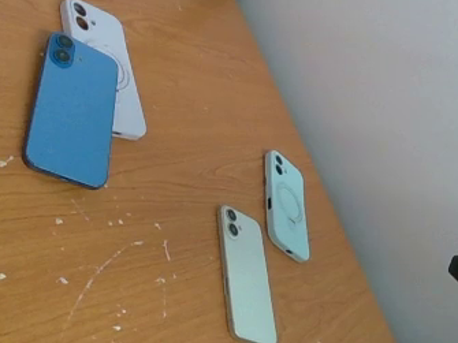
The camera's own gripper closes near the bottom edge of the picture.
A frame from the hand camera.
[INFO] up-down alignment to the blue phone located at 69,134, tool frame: Down: 4 in
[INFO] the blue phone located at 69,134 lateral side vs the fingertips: Left
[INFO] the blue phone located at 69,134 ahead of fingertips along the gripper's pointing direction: 13 in
